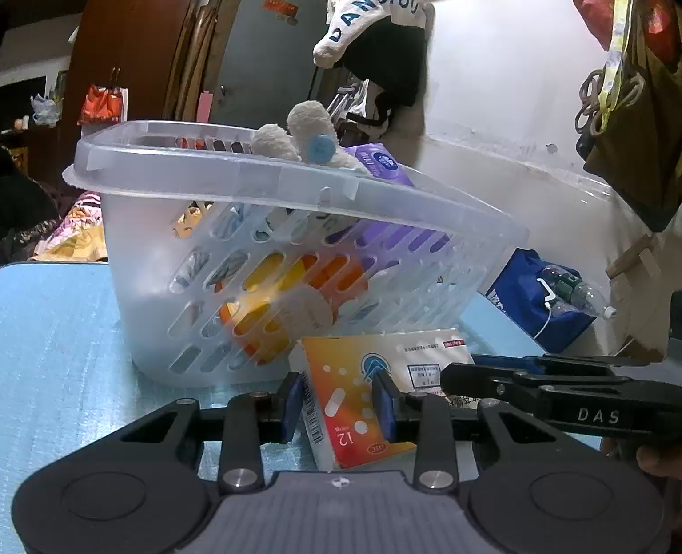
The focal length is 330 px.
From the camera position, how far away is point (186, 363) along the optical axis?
16.1 centimetres

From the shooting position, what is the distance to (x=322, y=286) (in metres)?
0.171

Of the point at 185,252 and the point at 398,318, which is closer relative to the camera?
the point at 185,252

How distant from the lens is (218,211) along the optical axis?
0.392ft

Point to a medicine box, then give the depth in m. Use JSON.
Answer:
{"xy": [359, 389], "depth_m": 0.158}

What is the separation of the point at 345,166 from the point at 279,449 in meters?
0.143

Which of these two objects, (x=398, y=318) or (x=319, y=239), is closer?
(x=319, y=239)

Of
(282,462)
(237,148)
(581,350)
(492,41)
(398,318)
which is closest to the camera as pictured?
(282,462)

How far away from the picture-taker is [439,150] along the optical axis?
3.702 ft

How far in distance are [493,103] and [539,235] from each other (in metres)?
0.475

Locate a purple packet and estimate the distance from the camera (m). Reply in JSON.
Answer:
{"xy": [381, 163], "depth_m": 0.266}

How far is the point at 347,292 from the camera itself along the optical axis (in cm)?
18.2

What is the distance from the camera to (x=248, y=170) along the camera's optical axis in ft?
0.355

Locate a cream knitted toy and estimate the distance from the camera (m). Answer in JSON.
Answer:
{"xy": [310, 132], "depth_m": 0.145}

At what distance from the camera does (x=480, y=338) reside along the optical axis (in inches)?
12.87

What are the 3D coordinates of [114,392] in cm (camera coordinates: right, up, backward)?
(-12.7, -6.2, -14.5)

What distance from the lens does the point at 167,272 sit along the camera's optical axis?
0.420 ft

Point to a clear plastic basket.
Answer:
[160,264]

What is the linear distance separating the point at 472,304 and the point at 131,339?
14.96 inches

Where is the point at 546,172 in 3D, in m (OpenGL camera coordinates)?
(0.554, 0.297, -0.744)

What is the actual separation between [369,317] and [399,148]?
1.303m
